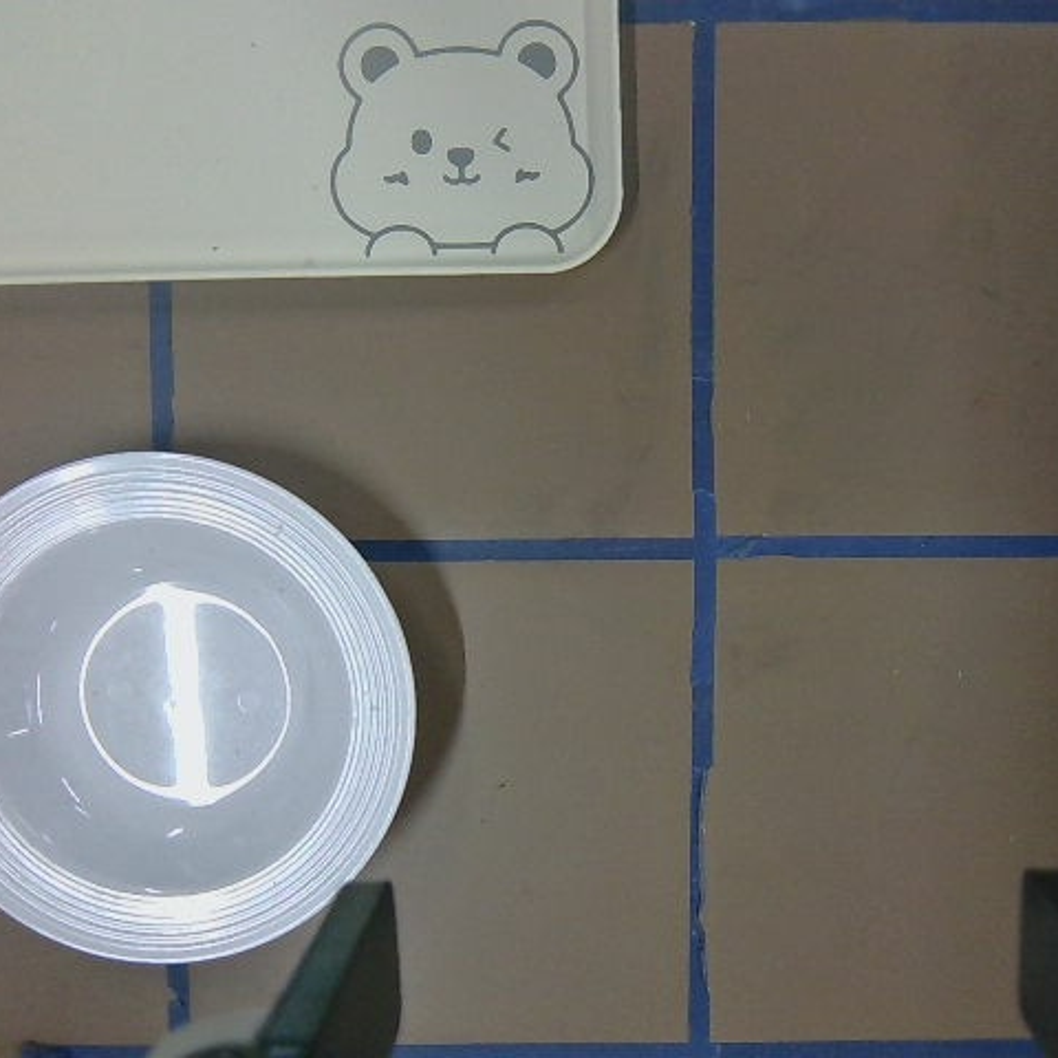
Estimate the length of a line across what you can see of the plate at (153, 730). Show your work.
True size ~ 22.5 cm
Edges: (165, 455), (165, 962)
Size in the image = 962 - 455 = 507 px
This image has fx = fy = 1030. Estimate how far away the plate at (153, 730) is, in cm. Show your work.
Depth = focal length * true size / size in the image = 1030 * 22.5 / 507 = 45.7 cm
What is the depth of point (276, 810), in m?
0.47
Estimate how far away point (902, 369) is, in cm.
46.8
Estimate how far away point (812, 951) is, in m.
0.49
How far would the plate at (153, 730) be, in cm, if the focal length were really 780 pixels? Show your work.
Depth = focal length * true size / size in the image = 780 * 22.5 / 507 = 34.6 cm
